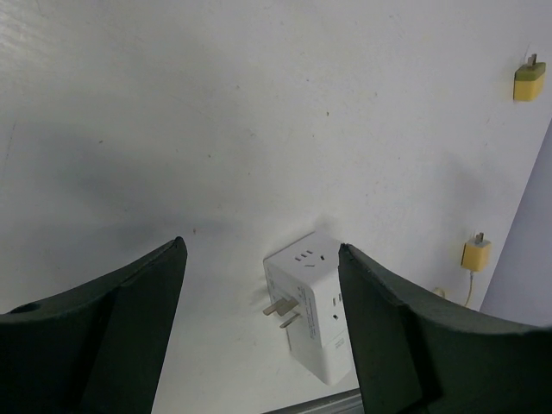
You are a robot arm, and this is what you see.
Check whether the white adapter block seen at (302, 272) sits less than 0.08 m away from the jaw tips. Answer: no
